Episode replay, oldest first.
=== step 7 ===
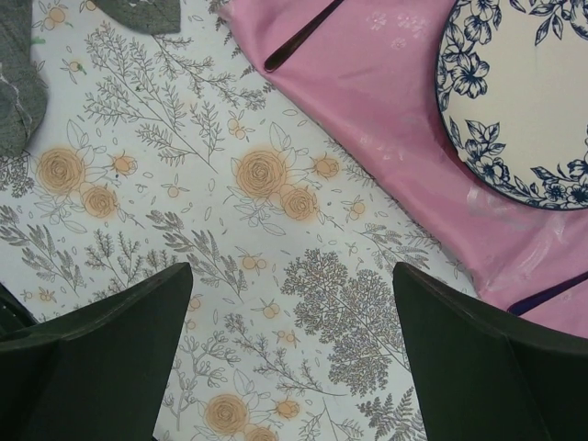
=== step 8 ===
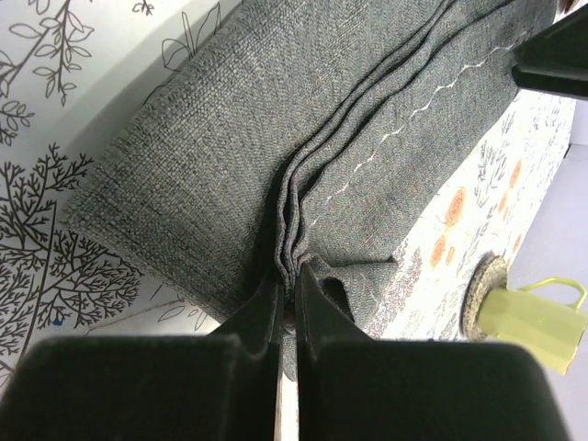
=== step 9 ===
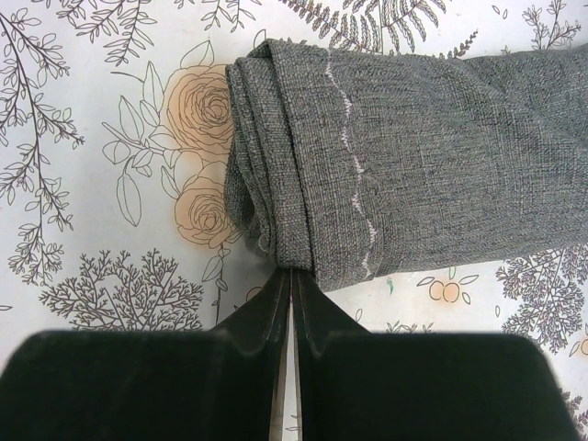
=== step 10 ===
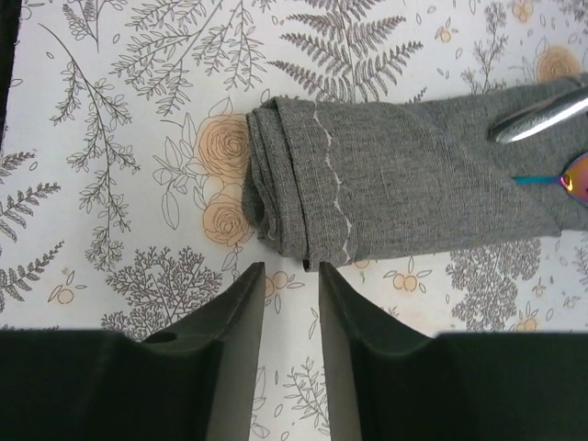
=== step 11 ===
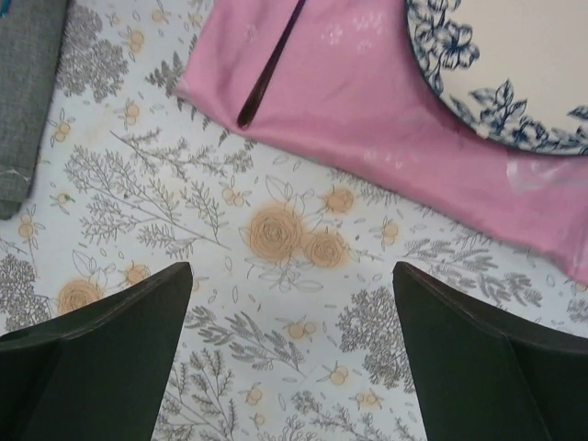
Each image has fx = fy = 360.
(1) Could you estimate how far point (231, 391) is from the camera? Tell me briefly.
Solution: Roughly 28.4 centimetres from the viewpoint.
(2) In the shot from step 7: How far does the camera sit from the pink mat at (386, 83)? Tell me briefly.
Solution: Around 30.0 centimetres.
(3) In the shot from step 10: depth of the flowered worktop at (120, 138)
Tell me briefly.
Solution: Depth: 19.0 centimetres.
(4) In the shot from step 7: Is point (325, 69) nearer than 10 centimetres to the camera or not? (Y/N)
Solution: N
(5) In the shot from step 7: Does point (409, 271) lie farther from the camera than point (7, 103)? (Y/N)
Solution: N
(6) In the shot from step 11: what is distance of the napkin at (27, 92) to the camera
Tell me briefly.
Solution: Depth: 27.9 centimetres.
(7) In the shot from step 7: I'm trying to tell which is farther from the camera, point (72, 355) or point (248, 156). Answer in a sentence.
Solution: That's point (248, 156).
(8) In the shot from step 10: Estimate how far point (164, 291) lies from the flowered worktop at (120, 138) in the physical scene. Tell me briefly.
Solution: Somewhere around 8.5 centimetres.
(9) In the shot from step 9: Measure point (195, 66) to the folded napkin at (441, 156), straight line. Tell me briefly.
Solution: ~10.2 centimetres
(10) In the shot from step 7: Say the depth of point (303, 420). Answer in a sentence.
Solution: That's 32.9 centimetres.
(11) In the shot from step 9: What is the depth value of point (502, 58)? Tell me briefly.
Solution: Around 15.5 centimetres.
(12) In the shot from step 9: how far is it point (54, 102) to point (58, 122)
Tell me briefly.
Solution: ~0.8 centimetres
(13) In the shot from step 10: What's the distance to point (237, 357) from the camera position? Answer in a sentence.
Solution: It's roughly 7.8 centimetres from the lens.
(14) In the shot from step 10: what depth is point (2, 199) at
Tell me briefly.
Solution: Around 17.7 centimetres.
